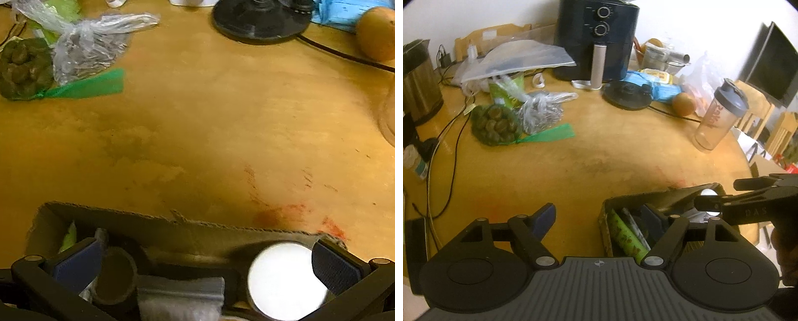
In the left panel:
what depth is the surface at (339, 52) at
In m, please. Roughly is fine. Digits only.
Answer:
0.25
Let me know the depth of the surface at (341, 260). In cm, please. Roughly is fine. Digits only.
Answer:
9
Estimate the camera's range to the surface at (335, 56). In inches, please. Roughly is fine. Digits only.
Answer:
10
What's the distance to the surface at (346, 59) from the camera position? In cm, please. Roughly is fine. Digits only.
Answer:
25
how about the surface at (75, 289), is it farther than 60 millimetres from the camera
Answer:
Yes
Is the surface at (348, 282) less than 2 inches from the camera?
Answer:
No
